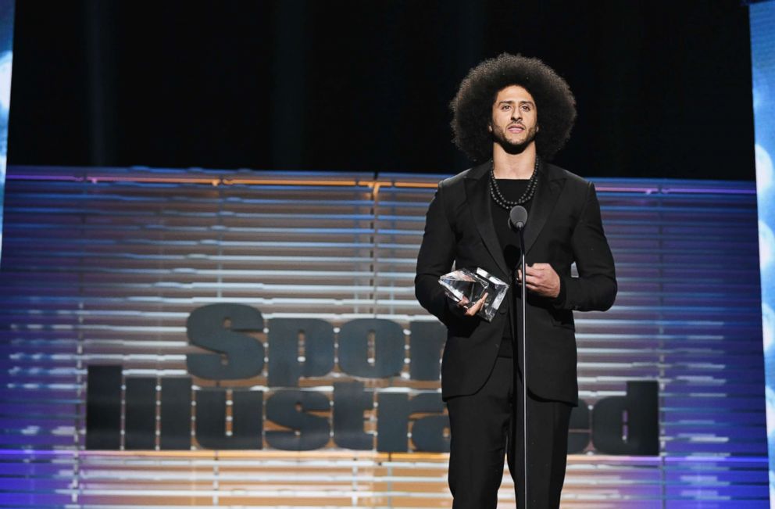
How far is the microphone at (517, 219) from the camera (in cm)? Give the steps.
Edges: (518, 205), (518, 230)
Real size across the view ≈ 6.2 cm
Size in pixels = 230 − 205 = 25 px
Focal length ≈ 2080 px
Distance = focal length × real size ÷ size in pixels = 2080 × 6.2 ÷ 25 = 515.8 cm
